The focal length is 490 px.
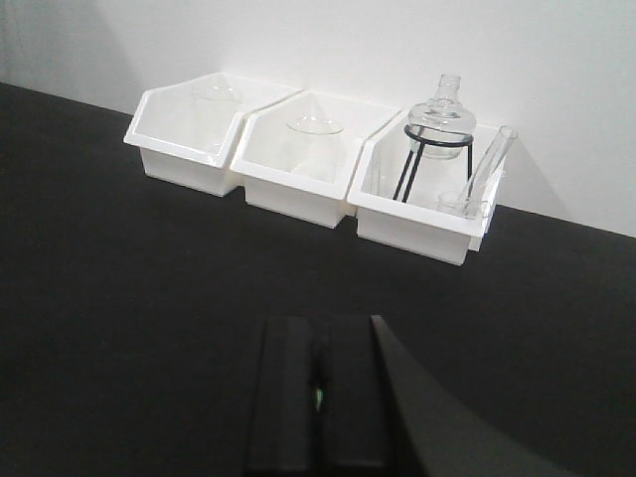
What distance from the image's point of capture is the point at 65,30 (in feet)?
3.006

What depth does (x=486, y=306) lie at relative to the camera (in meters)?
0.500

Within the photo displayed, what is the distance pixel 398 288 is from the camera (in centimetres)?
51.3

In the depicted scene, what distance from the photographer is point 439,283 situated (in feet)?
1.736

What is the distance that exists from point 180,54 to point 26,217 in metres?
0.402

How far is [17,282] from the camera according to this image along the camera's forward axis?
46.6 cm

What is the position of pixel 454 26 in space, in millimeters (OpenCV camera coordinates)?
(185, -262, 658)

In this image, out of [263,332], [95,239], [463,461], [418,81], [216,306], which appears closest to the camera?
[463,461]

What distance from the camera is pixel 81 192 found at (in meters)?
0.639

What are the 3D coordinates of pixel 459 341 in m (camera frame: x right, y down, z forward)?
(0.131, 0.108, 0.451)

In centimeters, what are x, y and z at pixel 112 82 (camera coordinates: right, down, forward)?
(-37.7, -26.1, 92.3)

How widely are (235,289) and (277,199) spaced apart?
171 mm

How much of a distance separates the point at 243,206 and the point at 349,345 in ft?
1.790

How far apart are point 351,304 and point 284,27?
1.543ft

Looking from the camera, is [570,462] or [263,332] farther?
[570,462]

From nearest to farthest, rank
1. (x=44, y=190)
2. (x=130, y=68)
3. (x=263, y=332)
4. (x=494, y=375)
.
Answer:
(x=263, y=332) < (x=494, y=375) < (x=44, y=190) < (x=130, y=68)

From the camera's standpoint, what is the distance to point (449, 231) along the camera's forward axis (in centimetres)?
53.6

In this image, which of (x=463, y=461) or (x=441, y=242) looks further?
(x=441, y=242)

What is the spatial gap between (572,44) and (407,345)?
0.443 m

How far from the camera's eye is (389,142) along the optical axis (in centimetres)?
61.5

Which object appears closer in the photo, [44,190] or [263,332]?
[263,332]

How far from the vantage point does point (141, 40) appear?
861 millimetres

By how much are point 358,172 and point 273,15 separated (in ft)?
1.099
